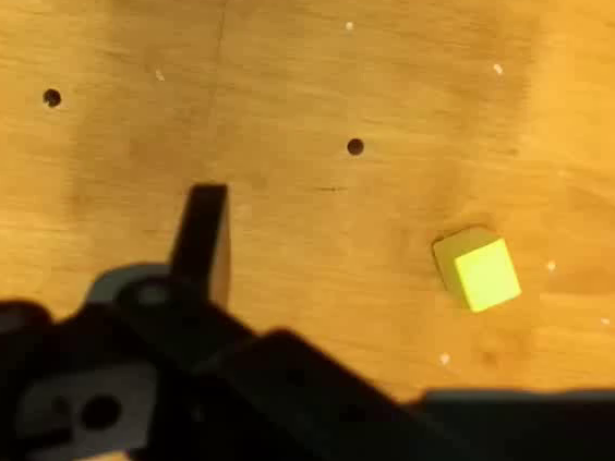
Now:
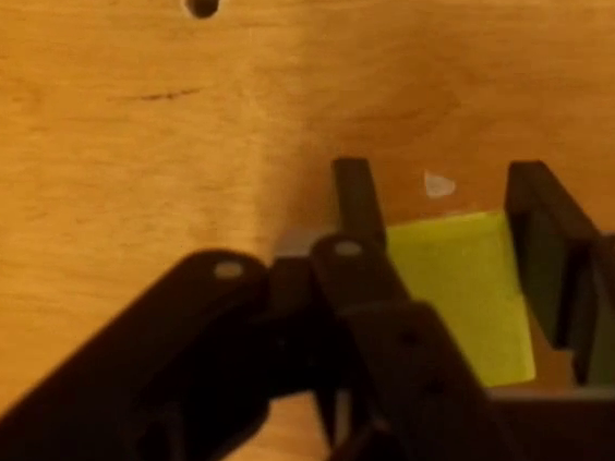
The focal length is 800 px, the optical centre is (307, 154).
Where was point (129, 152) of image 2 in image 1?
[306, 213]
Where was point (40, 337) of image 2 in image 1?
[249, 296]
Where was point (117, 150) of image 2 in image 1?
[300, 212]
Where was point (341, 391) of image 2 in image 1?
on the gripper
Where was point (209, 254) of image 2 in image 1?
on the gripper
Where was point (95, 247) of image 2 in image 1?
[283, 257]
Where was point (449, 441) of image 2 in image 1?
on the gripper
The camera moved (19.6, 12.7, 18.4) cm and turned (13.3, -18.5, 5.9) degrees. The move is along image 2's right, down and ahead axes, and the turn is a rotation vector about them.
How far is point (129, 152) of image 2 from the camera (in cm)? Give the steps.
In image 1: (306, 213)
Lens distortion: small
With the camera's turn undone = (306, 213) rotated by (-13.3, 18.5, -5.9) degrees = (598, 402)
Parallax in x = 598 − 129 = 469 px
Pixels from centre = 598 − 307 = 291 px
Depth = (focal length × move right − pixels from centre × move ahead) / parallax = (800 × 19.6 − 291 × 18.4) / 469 = (15680 − 5354.4) / 469 = 10325.6 / 469 = 22.0 cm
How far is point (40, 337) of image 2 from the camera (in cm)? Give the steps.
In image 1: (249, 296)
Lens distortion: small
With the camera's turn undone = (249, 296) rotated by (-13.3, 18.5, -5.9) degrees = (545, 501)
Parallax in x = 545 − 40 = 505 px
Pixels from centre = 545 − 307 = 238 px
Depth = (focal length × move right − pixels from centre × move ahead) / parallax = (800 × 19.6 − 238 × 18.4) / 505 = (15680 − 4379.2) / 505 = 11300.8 / 505 = 22.4 cm
